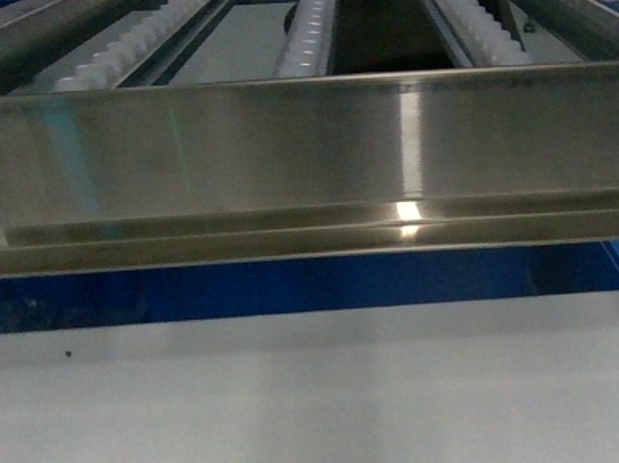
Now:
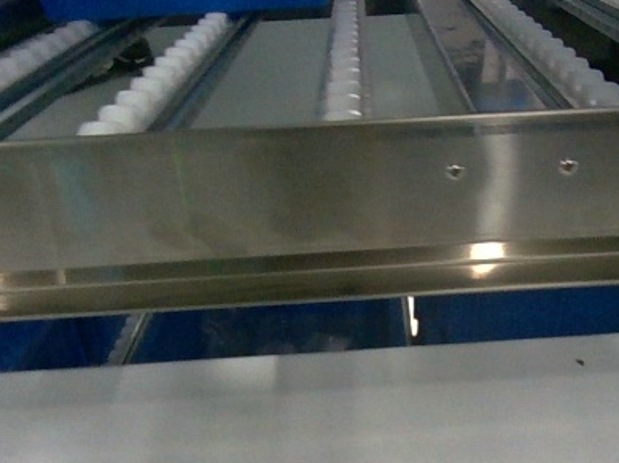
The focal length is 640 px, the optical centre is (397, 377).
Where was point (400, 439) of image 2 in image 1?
[230, 430]
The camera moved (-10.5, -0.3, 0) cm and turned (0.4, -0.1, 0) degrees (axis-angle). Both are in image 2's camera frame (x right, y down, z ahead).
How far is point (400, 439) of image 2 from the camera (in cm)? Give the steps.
Match in image 1: (230, 430)
Lens distortion: small
Corrected for the turn = (230, 430) rotated by (-0.4, 0.1, 0) degrees = (231, 434)
Parallax in x = 231 - 400 = -169 px
Pixels from centre = 231 - 397 = -166 px
Depth = (focal length * move right - pixels from centre * move ahead) / parallax = (640 * (-10.5) - (-166) * 0) / (-169) = (-6720 - 0) / (-169) = -6720 / (-169) = 39.8 cm
